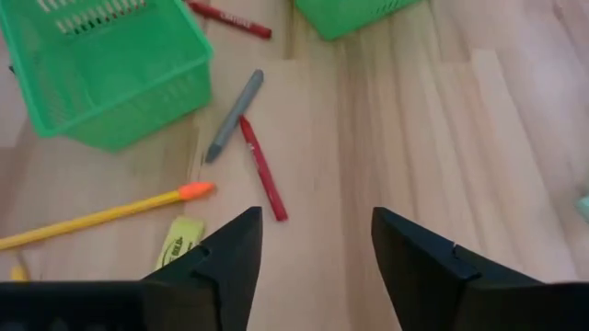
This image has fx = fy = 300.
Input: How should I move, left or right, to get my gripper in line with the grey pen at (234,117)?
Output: Looks like left.
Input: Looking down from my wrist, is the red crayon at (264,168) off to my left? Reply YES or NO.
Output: YES.
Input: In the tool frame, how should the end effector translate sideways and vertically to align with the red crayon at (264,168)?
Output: Move the gripper 30 mm to the left and 20 mm down.
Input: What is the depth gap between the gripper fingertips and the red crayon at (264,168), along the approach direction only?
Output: Still 105 mm.
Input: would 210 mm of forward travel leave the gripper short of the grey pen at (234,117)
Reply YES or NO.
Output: NO.
